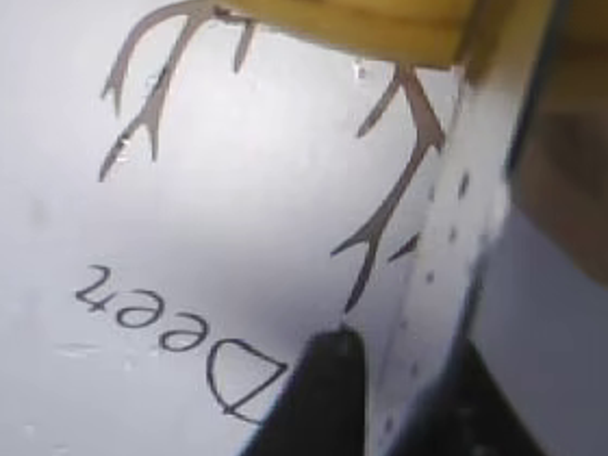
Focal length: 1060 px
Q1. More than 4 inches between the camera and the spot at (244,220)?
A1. Yes

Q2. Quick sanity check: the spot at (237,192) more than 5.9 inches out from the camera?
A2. Yes

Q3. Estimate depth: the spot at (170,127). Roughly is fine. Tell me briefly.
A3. Looks like 8 inches.

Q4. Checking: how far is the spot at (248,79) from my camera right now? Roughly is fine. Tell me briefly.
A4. About 8 inches.

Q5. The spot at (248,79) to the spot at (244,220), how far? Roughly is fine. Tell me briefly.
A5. About 1 inch, straight-line.

